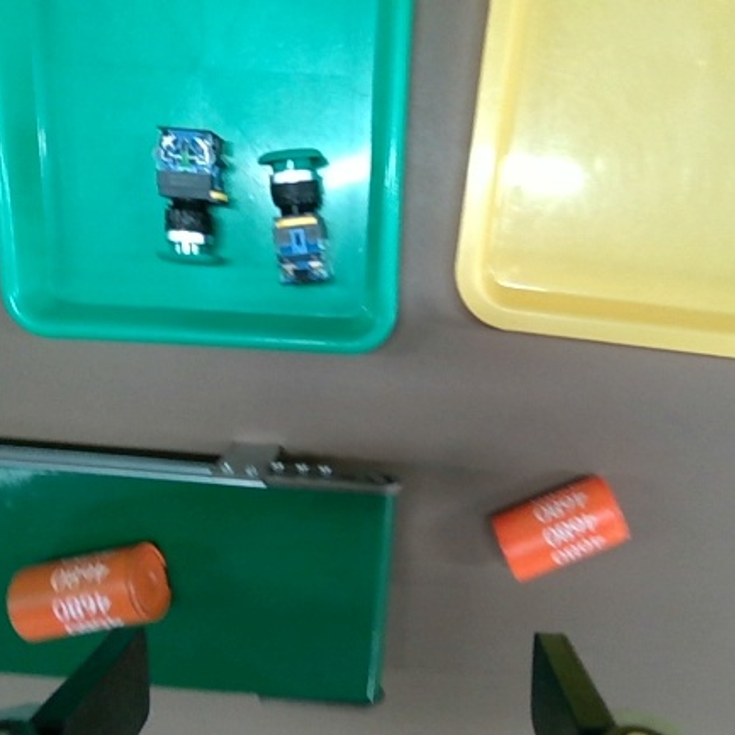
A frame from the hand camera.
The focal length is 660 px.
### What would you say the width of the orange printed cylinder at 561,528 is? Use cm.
To grasp the orange printed cylinder at 561,528, the gripper must open about 4.9 cm.

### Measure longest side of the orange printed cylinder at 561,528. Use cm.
The estimate for the length of the orange printed cylinder at 561,528 is 8.4 cm.

